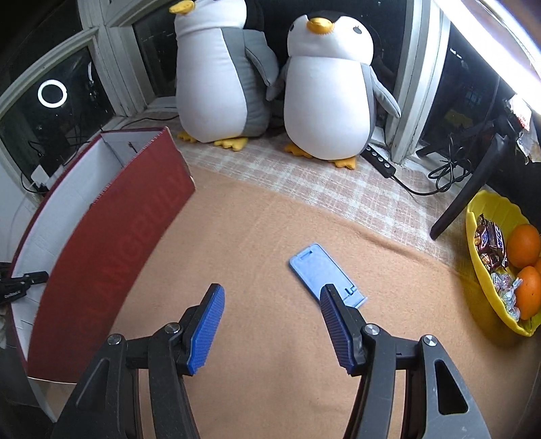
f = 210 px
Prompt: From where this photo was taken, how far away is the spot at pixel [448, 213]?
A: 85.3 cm
B: 18.0 cm
C: 39.2 cm
D: 185.7 cm
Response: B

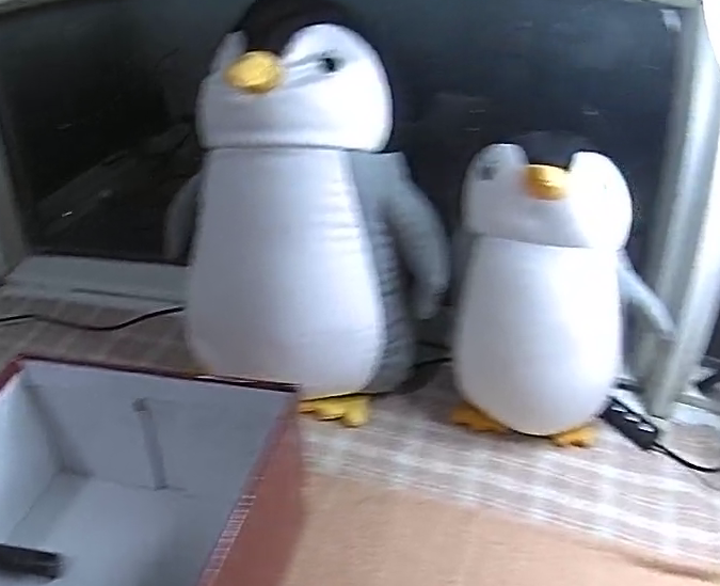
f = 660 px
Prompt: From where this photo was taken, how far away is the spot at pixel [486, 485]?
A: 29.5 cm
B: 20.2 cm
C: 13.9 cm
D: 43.0 cm
Response: D

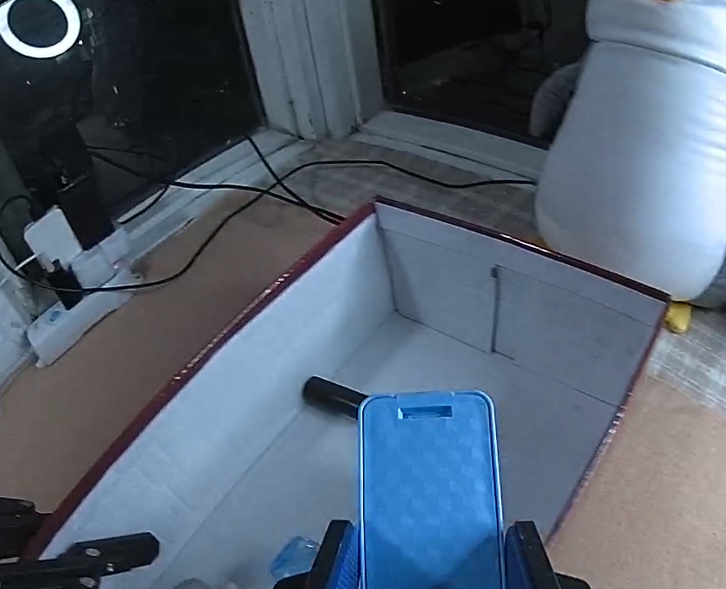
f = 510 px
Prompt: From where this photo was taken, how far away is the spot at pixel [242, 480]?
A: 13.8 cm
B: 6.3 cm
C: 30.0 cm
Response: C

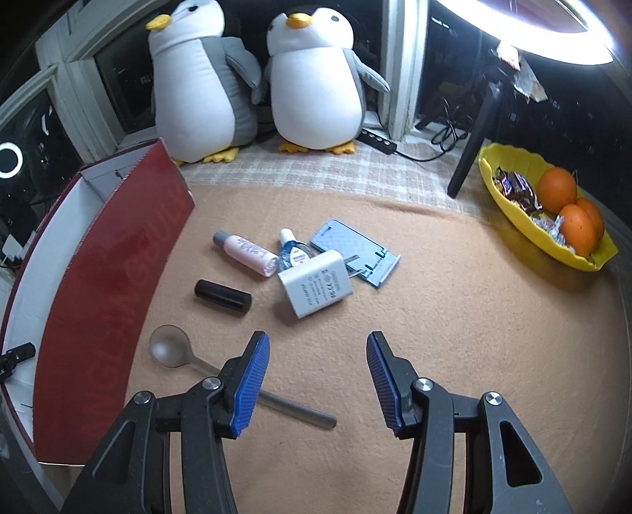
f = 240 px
Prompt: From where this photo was taken, how far away is the spot at pixel [337, 436]?
A: 14.5 cm
B: 43.8 cm
C: 25.2 cm
D: 76.1 cm
Response: A

